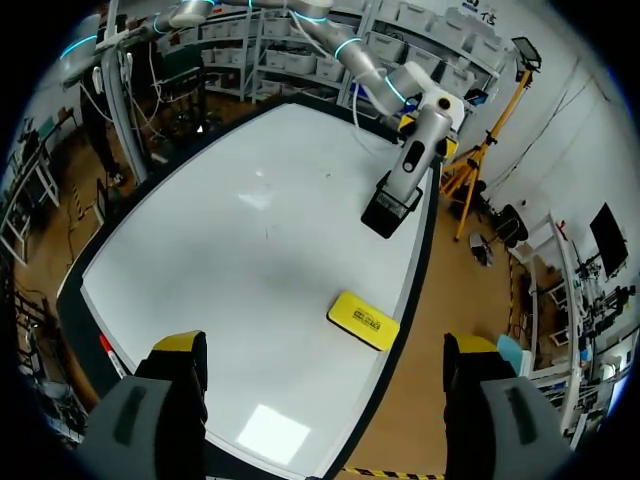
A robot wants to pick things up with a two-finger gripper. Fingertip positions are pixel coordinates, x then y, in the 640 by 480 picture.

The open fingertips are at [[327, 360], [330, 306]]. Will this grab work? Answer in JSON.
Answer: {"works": false, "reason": "finger_hits_object"}

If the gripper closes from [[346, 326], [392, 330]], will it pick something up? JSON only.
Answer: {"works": false, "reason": "too_narrow"}

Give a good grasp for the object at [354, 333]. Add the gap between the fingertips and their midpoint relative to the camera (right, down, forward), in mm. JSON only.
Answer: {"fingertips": [[343, 342], [373, 303]], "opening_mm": 83, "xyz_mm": [53, 120, 310]}

